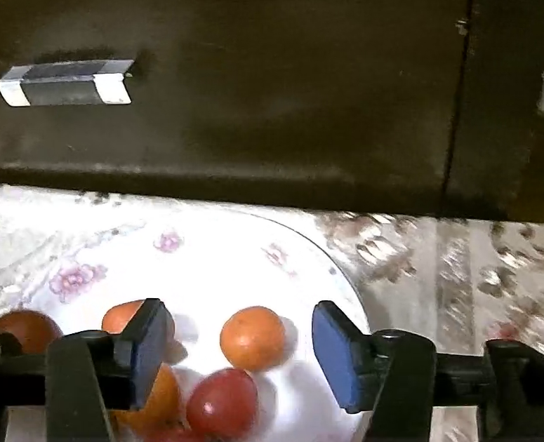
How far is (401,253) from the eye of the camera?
11.28 inches

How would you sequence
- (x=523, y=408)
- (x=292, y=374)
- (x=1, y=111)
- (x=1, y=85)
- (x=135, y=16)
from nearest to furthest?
(x=523, y=408)
(x=292, y=374)
(x=135, y=16)
(x=1, y=85)
(x=1, y=111)

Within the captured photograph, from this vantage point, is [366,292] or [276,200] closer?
[366,292]

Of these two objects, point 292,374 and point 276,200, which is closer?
point 292,374

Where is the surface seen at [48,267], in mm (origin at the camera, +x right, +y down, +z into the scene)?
(-140, 31, 304)

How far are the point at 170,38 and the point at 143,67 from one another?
0.03m

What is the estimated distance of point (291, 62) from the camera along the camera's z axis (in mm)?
262

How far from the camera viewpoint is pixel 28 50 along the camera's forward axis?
11.03 inches

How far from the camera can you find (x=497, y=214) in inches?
11.94

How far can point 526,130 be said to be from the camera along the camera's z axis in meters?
0.26

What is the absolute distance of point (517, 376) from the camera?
7.8 centimetres

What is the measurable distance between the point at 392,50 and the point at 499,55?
5.6 centimetres

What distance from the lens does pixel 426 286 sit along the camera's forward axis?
0.27 m

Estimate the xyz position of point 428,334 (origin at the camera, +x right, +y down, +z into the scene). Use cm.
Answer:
(7.9, 5.8, 25.1)

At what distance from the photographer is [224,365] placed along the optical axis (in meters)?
0.24

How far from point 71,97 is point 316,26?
0.14 meters

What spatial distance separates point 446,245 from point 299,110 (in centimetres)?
11.3

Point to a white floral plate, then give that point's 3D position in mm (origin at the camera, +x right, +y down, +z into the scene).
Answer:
(224,245), at (-25, 13, 278)
